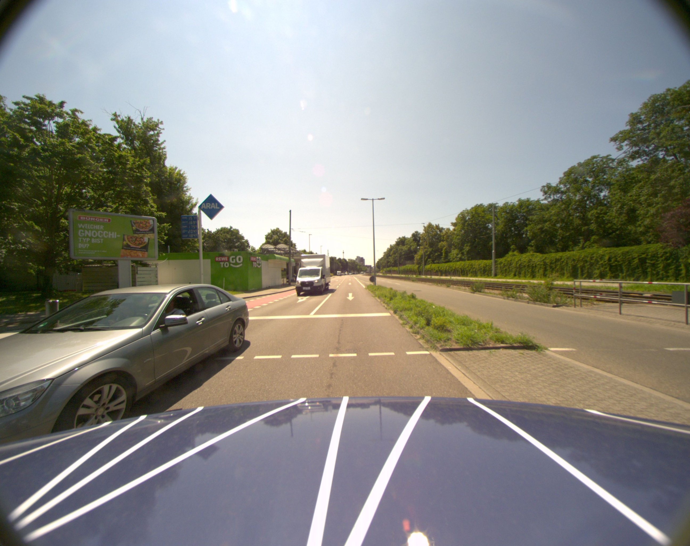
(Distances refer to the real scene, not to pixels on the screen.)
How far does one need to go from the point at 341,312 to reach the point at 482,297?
9.37 metres

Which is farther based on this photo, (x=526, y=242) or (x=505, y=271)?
(x=526, y=242)

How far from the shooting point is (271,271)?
3041 cm

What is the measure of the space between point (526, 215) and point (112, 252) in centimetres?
5387

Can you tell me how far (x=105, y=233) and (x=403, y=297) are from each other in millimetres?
17749

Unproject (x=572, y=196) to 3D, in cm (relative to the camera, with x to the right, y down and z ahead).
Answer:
(2765, -968, 2967)

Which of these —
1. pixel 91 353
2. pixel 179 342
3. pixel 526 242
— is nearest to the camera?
pixel 91 353

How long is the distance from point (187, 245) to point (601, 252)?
46.6 m

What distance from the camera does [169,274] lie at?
23084mm

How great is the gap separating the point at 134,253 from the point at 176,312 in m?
15.8

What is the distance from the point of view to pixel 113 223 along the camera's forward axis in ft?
48.4

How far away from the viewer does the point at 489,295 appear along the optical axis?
13981 millimetres

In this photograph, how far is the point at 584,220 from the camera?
28.9 metres

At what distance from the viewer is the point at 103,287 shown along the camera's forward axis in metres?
19.3

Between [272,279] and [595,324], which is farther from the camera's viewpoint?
[272,279]

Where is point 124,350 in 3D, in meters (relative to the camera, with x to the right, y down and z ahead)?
(-2.40, 0.81, 2.62)

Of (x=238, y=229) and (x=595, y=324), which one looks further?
(x=238, y=229)

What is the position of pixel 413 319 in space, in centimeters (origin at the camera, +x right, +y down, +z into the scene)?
(199, 130, 717)

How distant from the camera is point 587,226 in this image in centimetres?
2756

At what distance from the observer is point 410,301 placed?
10.9 m

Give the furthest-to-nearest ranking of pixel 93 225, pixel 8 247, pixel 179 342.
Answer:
1. pixel 93 225
2. pixel 8 247
3. pixel 179 342

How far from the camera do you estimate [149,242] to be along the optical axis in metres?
15.9

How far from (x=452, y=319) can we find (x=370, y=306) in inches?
185
